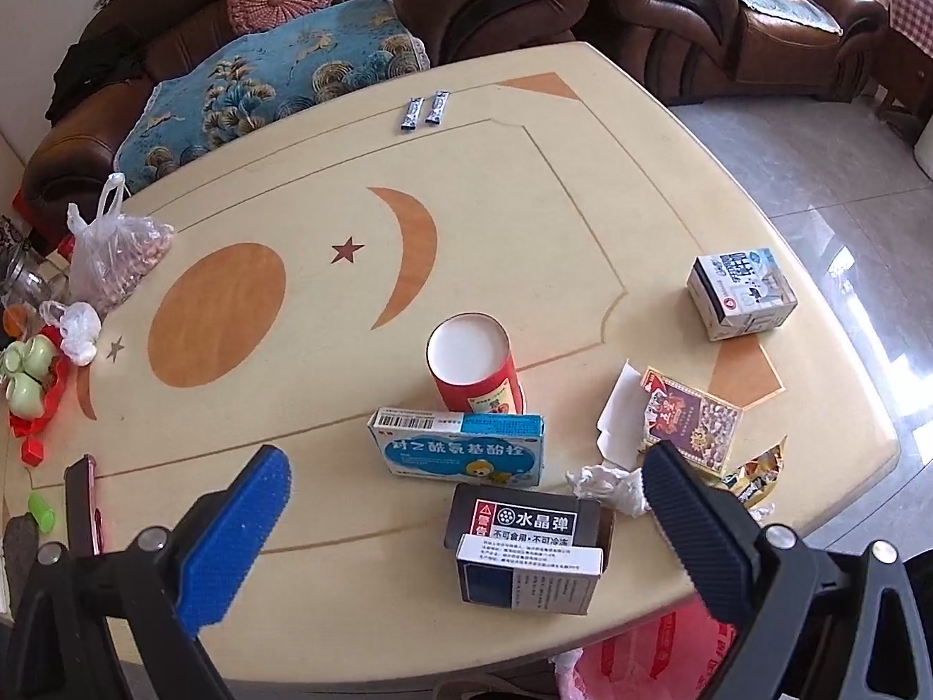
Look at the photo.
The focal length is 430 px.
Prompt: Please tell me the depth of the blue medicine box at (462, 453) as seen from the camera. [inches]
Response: approx. 10.9 inches

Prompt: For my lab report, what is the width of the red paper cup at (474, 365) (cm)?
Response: approx. 5.0 centimetres

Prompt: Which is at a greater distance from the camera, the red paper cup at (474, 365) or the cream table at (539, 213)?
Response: the cream table

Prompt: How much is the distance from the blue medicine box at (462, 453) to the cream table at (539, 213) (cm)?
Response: approx. 26.7 centimetres

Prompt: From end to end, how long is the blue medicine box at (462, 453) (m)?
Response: approx. 0.113 metres

